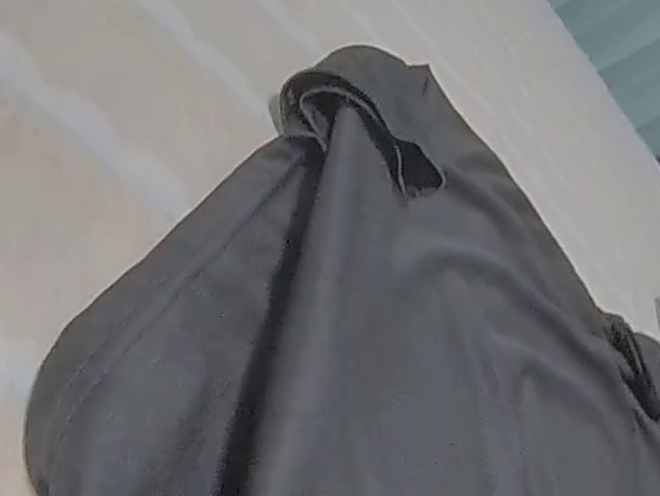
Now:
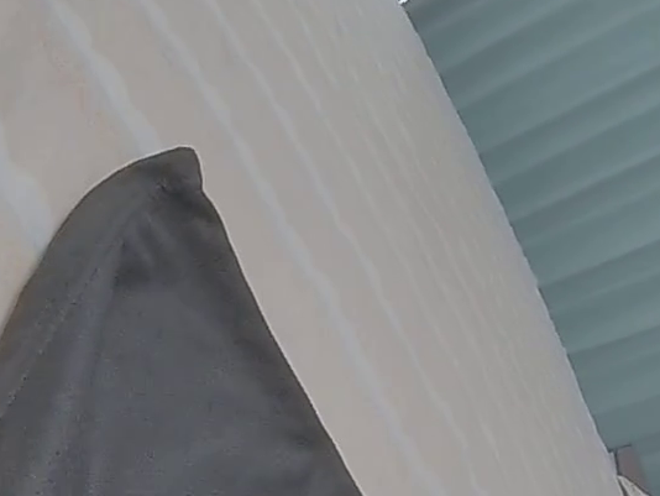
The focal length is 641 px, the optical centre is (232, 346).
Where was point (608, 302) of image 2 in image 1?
[624, 14]
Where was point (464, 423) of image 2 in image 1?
[496, 67]
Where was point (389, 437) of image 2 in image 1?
[434, 52]
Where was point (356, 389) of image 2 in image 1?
[398, 14]
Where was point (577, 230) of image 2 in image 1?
out of view
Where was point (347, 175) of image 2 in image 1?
out of view
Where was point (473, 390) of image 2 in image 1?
[500, 49]
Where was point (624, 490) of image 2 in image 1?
out of view
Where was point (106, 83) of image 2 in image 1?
out of view
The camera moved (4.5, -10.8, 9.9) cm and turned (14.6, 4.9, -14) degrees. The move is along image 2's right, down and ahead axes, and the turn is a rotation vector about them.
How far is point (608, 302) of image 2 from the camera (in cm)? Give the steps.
Match in image 1: (624, 14)
Lens distortion: too large to triangulate
Estimated depth ≈ 145.5 cm
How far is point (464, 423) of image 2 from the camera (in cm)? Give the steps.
Match in image 1: (496, 67)
Lens distortion: too large to triangulate
Estimated depth ≈ 47.1 cm
